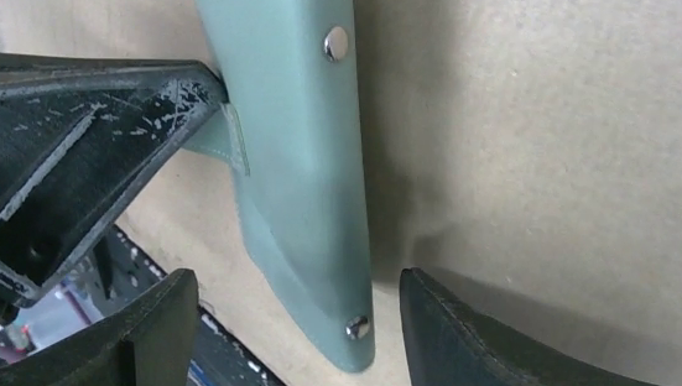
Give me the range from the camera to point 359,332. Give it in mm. 139 mm
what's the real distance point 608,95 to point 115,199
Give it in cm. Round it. 13 cm
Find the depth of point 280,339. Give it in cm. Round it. 24 cm
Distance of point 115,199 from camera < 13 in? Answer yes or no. yes
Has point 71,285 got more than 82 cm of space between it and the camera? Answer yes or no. no
